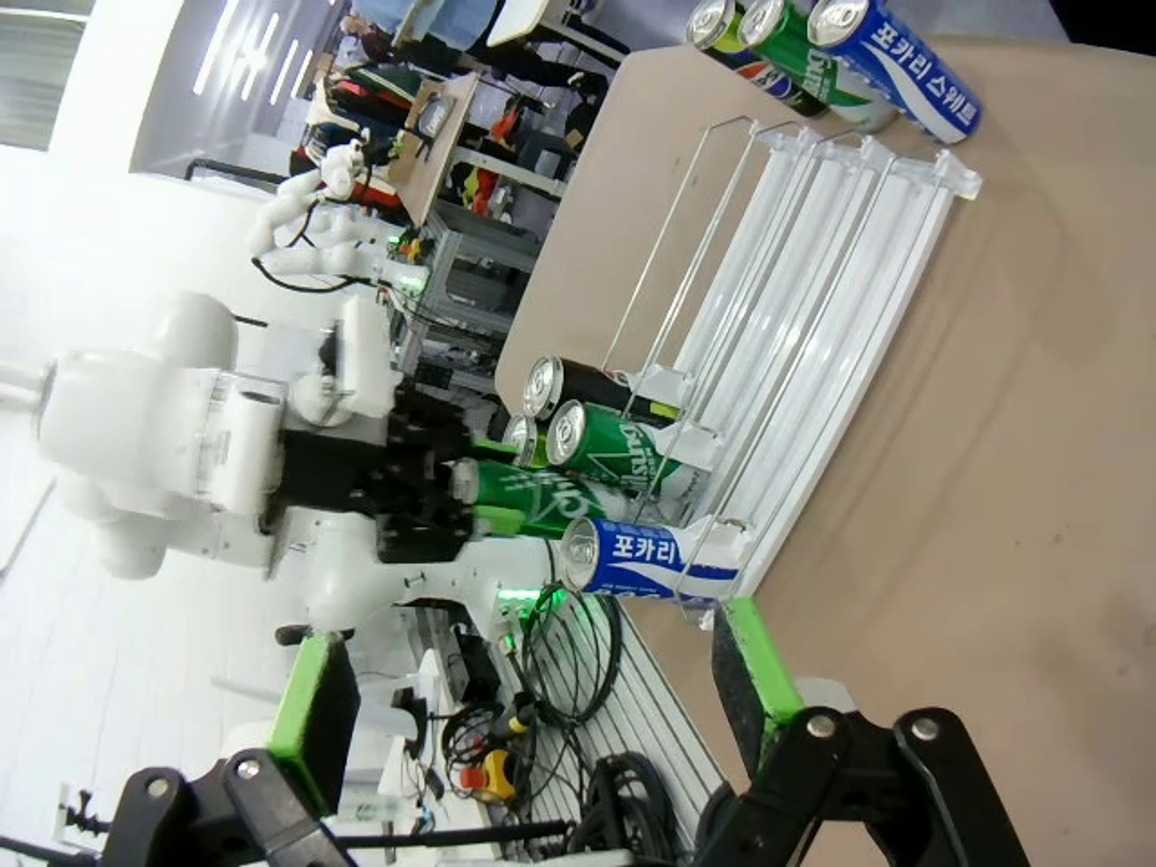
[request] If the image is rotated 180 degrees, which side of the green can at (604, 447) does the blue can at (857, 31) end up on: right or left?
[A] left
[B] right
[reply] [A] left
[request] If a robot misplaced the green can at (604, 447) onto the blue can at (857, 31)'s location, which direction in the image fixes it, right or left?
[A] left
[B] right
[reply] [A] left
